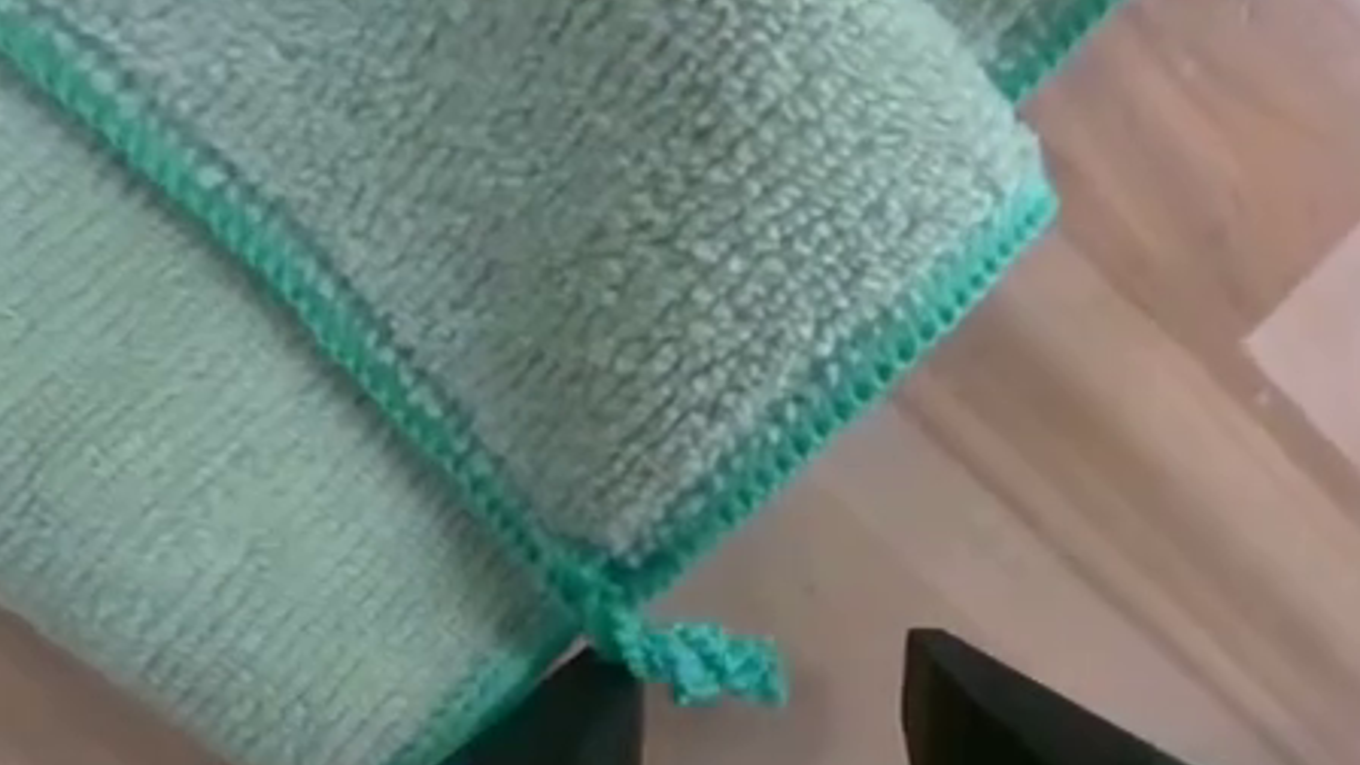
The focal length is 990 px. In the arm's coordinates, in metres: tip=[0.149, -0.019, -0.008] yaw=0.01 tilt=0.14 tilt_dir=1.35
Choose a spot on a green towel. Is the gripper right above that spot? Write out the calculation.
Green towel: pixel (623, 195)
Where the gripper would land: (782, 652)
Offset right in the image ≈ -0.017 m
Offset up in the image ≈ 0.049 m
Image right, in the arm's axes = (cos(yaw), sin(yaw)) = (cos(0.01), sin(0.01)) = (1.000, 0.010)
Image up, in the arm's axes = (-sin(yaw), cos(yaw)) = (-0.010, 1.000)
Move = offset right · image right + offset up · image up = -0.017 · (1.000, 0.010) + 0.049 · (-0.010, 1.000) = (-0.017, 0.049) m
Target = tip + move = (0.149, -0.019) + (-0.017, 0.049) = (0.132, 0.030) m
Length of the move = √((-0.017)² + 0.049²) = 0.052 m
Lined up (within 0.02 m)? 0.052 ≥ 0.02, so no
